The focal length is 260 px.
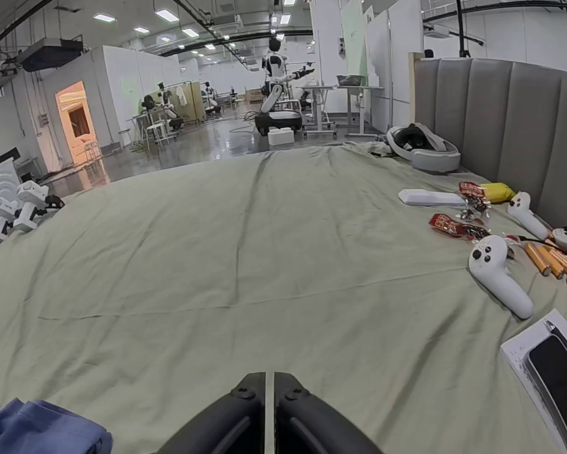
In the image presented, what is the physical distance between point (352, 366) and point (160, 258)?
1.117ft

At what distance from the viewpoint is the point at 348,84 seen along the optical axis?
3316mm

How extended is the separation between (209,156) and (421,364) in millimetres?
3613

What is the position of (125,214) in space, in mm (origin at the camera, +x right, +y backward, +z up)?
(-405, -603, 45)

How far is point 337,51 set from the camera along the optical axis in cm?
474.4

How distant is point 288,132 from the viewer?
335.7cm

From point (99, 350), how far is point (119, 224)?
15.32 inches

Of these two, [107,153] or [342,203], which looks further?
[107,153]

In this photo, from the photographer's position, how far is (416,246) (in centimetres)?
38.1

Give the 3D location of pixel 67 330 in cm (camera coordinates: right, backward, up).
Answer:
(-30.6, -26.7, -13.3)

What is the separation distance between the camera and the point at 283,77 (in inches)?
141.47

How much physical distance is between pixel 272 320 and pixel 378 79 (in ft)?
12.708

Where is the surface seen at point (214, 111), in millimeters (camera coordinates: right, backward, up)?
(-1677, -6121, 2924)

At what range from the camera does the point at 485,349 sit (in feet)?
0.690

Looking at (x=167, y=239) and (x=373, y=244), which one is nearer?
(x=373, y=244)

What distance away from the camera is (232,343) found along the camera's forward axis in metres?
0.253

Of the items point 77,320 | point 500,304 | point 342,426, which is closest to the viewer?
point 342,426

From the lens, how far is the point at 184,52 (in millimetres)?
5773

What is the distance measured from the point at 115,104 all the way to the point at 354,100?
18.101 ft

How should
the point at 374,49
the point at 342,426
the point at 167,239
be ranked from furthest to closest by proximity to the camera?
the point at 374,49 → the point at 167,239 → the point at 342,426

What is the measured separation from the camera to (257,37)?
5.684m

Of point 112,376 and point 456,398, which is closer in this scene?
point 456,398

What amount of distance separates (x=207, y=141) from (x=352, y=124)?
2506 millimetres
